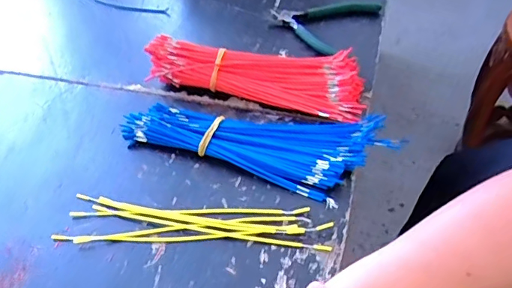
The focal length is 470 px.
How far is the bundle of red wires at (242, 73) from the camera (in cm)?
54.8
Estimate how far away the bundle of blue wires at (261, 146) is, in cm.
48.7
